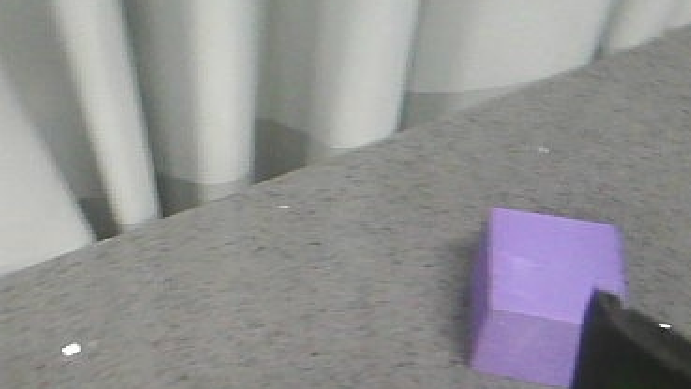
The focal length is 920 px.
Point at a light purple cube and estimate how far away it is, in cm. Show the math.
Location: (542, 266)
Opposite edges: (534, 380), (559, 218)
Span in pixels = √((559 - 534)² + (380 - 218)²) = 164 px
True span ≈ 8.0 cm
Distance = focal length · true span / span in pixels = 920 · 8.0 / 164 = 44.9 cm
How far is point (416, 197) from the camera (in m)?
0.53
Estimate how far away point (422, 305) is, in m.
0.48
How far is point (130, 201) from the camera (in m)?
0.51
